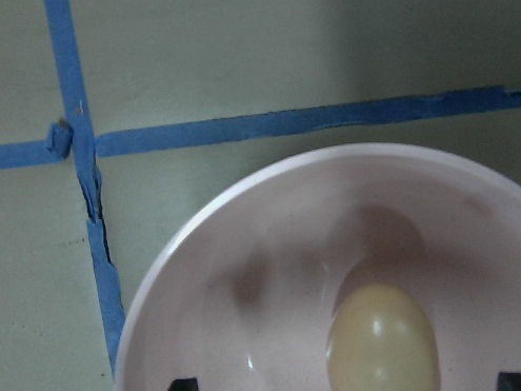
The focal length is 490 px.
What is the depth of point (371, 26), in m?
0.194
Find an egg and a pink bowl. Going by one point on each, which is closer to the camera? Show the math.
Egg: pixel (381, 345), depth ~ 17.5 cm
Pink bowl: pixel (236, 301), depth ~ 19.7 cm
Depths: 17.5 < 19.7
Closer: egg
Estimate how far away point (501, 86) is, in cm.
19.8
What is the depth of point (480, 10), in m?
0.193
